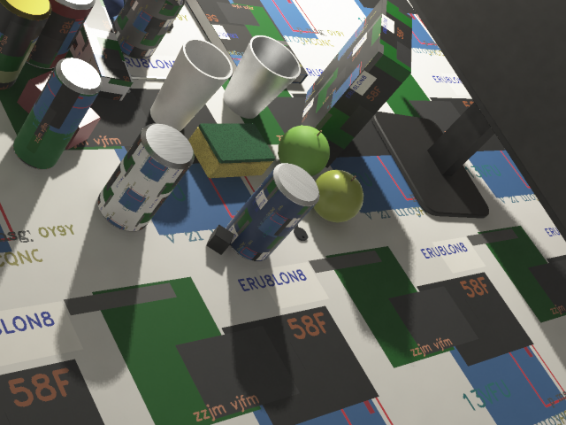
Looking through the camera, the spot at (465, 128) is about 1.52 m away.
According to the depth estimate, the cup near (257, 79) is 1.29 m from the camera.
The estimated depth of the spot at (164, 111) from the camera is 1.21 m.
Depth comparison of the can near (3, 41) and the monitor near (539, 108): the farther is the monitor.
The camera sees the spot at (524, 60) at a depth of 1.42 m.
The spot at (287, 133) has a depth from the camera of 1.30 m.
